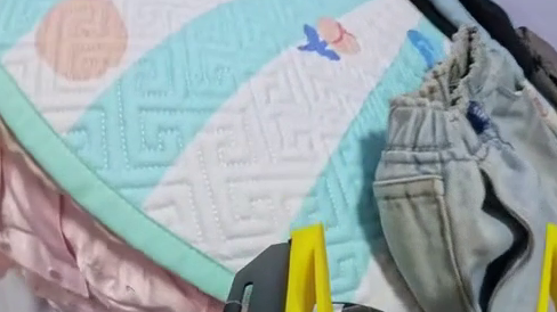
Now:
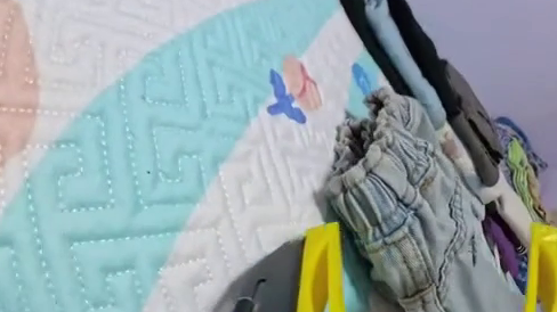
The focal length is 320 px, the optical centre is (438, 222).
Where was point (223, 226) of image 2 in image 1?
[249, 112]
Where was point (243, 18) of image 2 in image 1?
out of view
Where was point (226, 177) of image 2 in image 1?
[255, 84]
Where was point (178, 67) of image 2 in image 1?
[222, 22]
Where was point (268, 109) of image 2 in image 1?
[299, 48]
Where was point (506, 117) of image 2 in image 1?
out of view
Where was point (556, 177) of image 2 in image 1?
out of view
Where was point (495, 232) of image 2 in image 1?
out of view
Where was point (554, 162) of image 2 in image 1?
out of view
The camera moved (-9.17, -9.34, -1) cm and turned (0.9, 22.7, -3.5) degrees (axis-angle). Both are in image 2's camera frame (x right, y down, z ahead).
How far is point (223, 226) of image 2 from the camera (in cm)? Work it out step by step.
Same point in image 1: (249, 112)
Lens distortion: too large to triangulate
Depth by eye ≈ 15.0 cm
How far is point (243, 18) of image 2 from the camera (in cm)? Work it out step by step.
Same point in image 1: out of view, so can't triangulate
Depth by eye ≈ 19.9 cm
